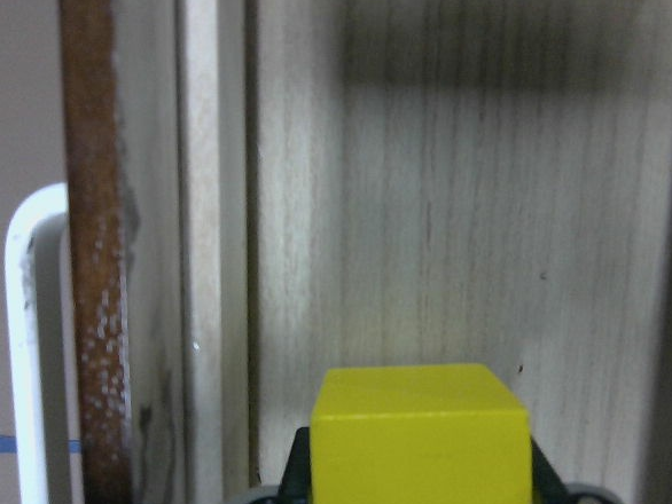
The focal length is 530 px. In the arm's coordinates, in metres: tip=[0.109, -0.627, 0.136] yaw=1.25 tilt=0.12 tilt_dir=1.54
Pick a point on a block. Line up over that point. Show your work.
Block: pixel (421, 447)
Spot straight below the gripper: (411, 456)
Gap right in the image ≈ -0.004 m
Gap up in the image ≈ 0.019 m
Image right, in the arm's axes = (cos(yaw), sin(yaw)) = (cos(1.25), sin(1.25)) = (0.315, 0.949)
Image up, in the arm's axes = (-sin(yaw), cos(yaw)) = (-0.949, 0.315)
Move = gap right × image right + gap up × image up = -0.004 × (0.315, 0.949) + 0.019 × (-0.949, 0.315) = (-0.019, 0.002) m
New position = tip + move = (0.109, -0.627) + (-0.019, 0.002) = (0.090, -0.625) m
Distance to move = √((-0.019)² + 0.002²) = 0.019 m
Lined up before the move (within 0.02 m)? 0.019 < 0.02, so yes
